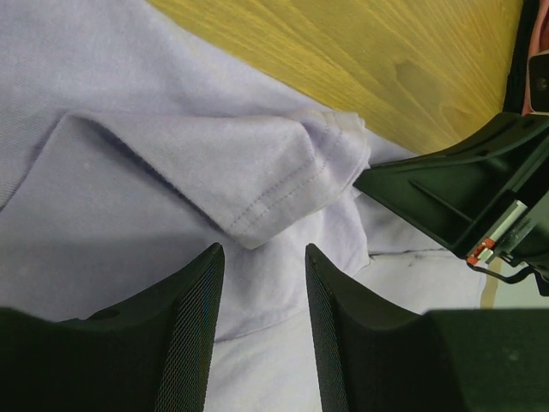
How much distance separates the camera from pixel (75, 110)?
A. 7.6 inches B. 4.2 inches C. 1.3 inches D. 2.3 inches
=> B. 4.2 inches
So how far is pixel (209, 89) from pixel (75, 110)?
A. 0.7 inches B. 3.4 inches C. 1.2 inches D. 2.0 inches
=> D. 2.0 inches
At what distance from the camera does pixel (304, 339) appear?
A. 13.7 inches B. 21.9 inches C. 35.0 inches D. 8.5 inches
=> D. 8.5 inches
